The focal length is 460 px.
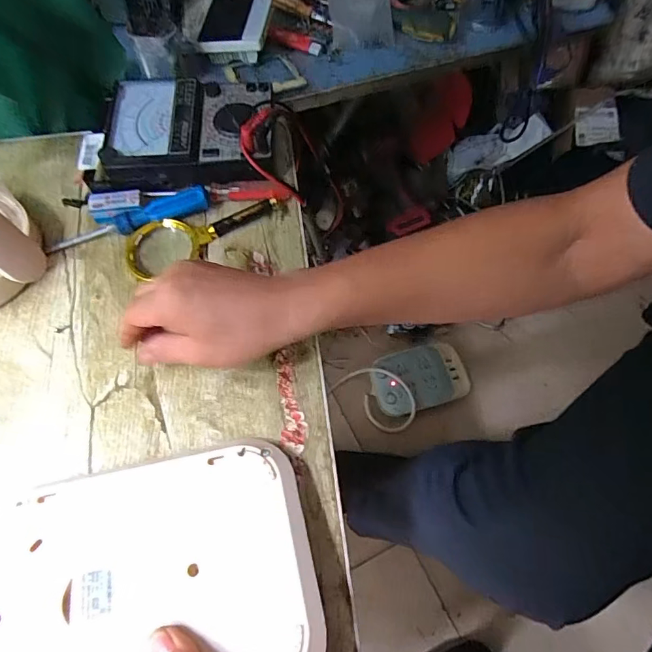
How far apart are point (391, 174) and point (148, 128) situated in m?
0.557

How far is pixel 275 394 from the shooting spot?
1.256 ft

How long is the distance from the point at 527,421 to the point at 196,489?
740 mm

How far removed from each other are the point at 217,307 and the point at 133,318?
0.067 metres

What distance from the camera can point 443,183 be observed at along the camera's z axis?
0.961 meters

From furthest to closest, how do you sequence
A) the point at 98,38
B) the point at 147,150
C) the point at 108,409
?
the point at 98,38 → the point at 147,150 → the point at 108,409

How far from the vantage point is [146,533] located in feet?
1.013

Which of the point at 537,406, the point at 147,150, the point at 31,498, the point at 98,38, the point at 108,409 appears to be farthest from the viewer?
the point at 537,406

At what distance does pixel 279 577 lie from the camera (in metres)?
0.296

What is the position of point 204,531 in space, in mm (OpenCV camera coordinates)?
(-83, 140, 312)

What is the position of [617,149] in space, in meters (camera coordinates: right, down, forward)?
(0.622, -0.376, 0.976)

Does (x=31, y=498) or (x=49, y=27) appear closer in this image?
(x=31, y=498)

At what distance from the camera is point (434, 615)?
0.726 meters

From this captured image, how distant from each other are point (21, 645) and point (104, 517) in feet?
0.252

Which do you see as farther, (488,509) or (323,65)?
(323,65)

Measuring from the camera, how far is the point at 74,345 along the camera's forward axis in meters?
0.402

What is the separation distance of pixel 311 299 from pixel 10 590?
267 mm

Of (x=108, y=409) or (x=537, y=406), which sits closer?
(x=108, y=409)

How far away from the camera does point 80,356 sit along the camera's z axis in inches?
15.66

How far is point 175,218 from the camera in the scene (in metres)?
0.443

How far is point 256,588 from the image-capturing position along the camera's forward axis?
0.294 meters

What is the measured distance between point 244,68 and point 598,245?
1.507 ft

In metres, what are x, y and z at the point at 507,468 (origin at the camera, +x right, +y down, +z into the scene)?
(0.142, 0.112, 0.360)
